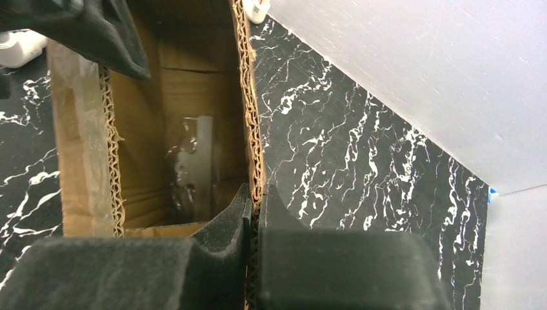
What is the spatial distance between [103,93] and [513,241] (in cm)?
79.3

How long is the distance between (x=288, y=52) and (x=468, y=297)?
2.006ft

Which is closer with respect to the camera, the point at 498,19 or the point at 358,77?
the point at 498,19

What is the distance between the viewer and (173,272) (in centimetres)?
3.5

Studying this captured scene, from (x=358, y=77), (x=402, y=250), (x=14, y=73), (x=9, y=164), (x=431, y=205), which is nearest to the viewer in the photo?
(x=402, y=250)

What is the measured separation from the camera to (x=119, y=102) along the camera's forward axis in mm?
156

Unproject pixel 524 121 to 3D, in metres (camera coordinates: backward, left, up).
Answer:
(-0.547, -0.496, 0.071)

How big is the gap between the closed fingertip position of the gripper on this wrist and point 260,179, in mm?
30

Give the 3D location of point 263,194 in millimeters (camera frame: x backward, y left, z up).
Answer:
(-126, 5, -16)

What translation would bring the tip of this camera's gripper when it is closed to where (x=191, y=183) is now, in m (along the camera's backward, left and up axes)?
(-0.052, 0.051, 0.000)

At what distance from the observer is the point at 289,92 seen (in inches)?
22.02

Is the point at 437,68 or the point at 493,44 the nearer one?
the point at 493,44

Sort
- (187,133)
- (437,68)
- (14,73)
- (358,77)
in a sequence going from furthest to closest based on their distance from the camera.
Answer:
(358,77) → (437,68) → (14,73) → (187,133)

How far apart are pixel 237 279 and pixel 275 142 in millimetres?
438

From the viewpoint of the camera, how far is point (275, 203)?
11.4 centimetres

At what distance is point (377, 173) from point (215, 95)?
44.5cm

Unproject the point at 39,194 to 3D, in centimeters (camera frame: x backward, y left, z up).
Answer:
(-34.4, 29.2, -4.6)

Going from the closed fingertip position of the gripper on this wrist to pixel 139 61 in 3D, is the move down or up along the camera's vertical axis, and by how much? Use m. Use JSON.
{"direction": "up", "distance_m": 0.068}

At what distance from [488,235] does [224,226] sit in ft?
2.50

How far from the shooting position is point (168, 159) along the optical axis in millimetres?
199

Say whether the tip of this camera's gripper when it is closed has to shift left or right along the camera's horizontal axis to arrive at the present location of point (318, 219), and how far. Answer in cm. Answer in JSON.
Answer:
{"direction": "right", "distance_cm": 8.4}

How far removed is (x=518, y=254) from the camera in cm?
57.7

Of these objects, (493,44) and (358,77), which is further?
(358,77)

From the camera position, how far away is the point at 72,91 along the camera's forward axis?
0.15 m

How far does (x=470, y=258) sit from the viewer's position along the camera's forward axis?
58.1cm

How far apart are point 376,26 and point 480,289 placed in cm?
56.6

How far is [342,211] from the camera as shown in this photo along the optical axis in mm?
503
